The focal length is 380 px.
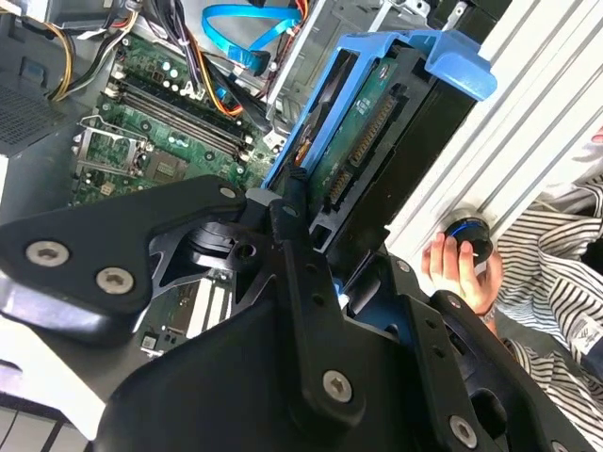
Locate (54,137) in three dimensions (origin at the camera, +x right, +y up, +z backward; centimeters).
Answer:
(-22.6, 8.0, -34.0)

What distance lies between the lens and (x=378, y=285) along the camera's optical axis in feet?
0.420

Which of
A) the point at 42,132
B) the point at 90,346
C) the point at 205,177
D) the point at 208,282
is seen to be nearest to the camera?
the point at 90,346

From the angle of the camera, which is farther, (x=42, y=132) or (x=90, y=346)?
(x=42, y=132)

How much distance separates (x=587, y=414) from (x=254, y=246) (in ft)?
2.623

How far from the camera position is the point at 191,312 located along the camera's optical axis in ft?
1.483

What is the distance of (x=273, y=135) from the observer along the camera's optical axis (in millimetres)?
354

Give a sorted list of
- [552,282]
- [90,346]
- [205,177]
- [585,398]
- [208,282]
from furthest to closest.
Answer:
[552,282] > [585,398] > [208,282] > [205,177] > [90,346]

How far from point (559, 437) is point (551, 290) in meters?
0.801

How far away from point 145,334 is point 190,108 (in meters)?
0.238

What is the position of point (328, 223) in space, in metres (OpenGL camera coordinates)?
(0.010, 0.000, -0.129)

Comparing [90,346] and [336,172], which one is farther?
[336,172]

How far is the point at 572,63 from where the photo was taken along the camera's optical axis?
418mm

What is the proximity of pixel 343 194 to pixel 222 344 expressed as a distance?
0.234ft

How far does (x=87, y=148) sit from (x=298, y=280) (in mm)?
392

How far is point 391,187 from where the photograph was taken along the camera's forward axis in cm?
12.1

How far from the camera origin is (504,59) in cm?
41.3

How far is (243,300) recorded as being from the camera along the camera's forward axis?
104 millimetres

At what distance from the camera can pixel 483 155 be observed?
18.46 inches

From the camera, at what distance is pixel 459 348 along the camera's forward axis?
107 millimetres

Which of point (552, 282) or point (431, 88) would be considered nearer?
point (431, 88)

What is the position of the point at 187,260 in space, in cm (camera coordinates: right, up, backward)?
(-3.2, -1.0, -10.5)
